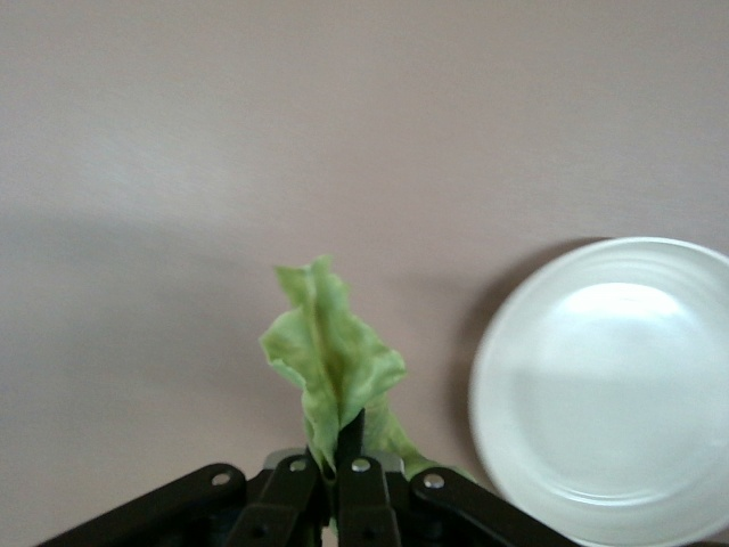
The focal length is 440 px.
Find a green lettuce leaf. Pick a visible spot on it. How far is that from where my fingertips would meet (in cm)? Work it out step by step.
Where the fingertips would meet: at (340, 445), depth ~ 16.4 cm
Green lettuce leaf: at (329, 364), depth ~ 13.6 cm
Forward = object depth - fingertip depth = 13.6 - 16.4 = -2.8 cm
Right of the fingertips ~ -0.1 cm
Down from the fingertips ~ -3.6 cm
Distance = sqrt(forward**2 + right**2 + down**2) = sqrt((-2.8)**2 + (-0.1)**2 + (-3.6)**2) = 4.6 cm
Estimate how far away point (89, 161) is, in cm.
28.4
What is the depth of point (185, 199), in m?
0.284
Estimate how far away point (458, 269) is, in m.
0.282
